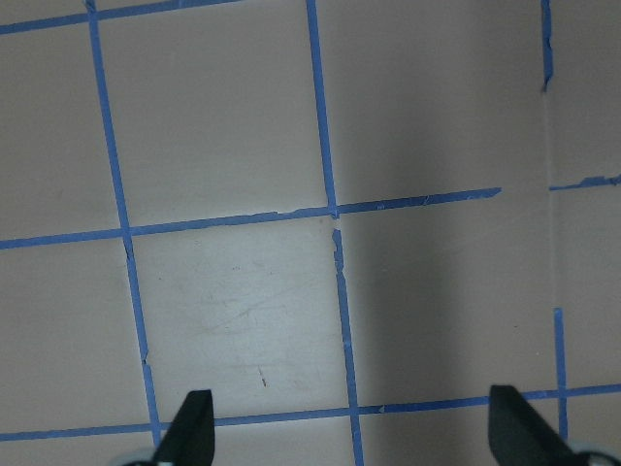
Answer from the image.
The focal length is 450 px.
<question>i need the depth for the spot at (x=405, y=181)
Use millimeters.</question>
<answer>Roughly 501 mm from the viewpoint.</answer>
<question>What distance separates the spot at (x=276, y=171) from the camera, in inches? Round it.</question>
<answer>Maybe 20 in.</answer>
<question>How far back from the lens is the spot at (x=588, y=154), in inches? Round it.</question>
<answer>The camera is 19 in from the spot at (x=588, y=154).</answer>
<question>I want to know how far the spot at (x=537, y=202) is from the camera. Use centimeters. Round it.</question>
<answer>Roughly 50 cm.</answer>
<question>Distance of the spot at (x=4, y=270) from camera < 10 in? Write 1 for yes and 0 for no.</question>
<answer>0</answer>
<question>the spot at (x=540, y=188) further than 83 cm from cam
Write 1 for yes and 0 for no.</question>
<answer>0</answer>
